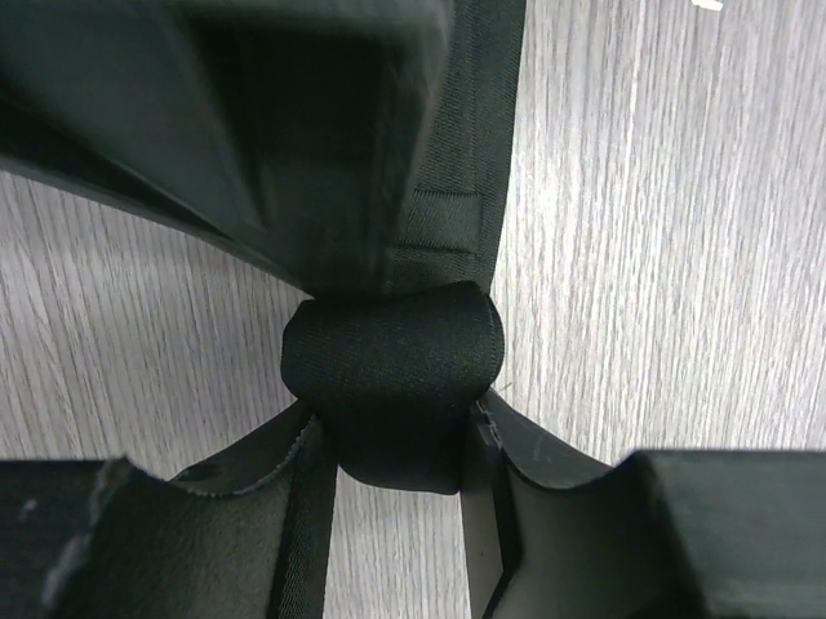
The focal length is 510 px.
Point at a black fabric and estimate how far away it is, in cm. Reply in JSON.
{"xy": [391, 370], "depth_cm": 10.9}
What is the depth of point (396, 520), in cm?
17.0
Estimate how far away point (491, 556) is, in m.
0.088
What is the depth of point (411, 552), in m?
0.174
